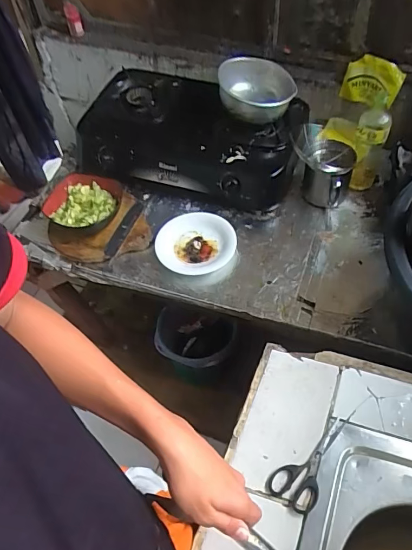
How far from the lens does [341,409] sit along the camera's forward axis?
0.598 metres

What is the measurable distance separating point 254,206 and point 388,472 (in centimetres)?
74.6

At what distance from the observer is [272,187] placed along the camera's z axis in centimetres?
109.0

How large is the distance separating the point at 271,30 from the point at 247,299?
0.888 metres

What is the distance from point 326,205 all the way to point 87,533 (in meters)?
1.037

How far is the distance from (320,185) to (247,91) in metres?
0.342

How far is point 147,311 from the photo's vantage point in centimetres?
157.1

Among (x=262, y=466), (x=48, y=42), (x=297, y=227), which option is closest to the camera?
(x=262, y=466)

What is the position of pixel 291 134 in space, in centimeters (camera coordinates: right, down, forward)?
(22.0, -35.0, 110.5)

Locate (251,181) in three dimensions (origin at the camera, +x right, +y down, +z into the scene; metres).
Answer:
(0.118, -0.230, 1.092)

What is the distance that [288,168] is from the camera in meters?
1.081

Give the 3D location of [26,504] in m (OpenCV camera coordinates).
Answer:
(-0.092, 0.117, 0.206)

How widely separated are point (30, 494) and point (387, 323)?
832 millimetres

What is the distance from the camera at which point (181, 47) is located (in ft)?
4.739

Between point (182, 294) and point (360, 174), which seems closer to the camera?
point (182, 294)

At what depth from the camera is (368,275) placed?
0.998 metres

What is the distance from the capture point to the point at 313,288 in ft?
3.201

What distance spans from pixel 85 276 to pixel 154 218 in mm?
249

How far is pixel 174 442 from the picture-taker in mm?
364

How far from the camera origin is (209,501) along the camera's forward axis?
36.1 centimetres

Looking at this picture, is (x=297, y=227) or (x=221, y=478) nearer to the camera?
(x=221, y=478)

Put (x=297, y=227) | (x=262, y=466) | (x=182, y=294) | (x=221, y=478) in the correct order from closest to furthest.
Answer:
(x=221, y=478), (x=262, y=466), (x=182, y=294), (x=297, y=227)

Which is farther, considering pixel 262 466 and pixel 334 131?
pixel 334 131
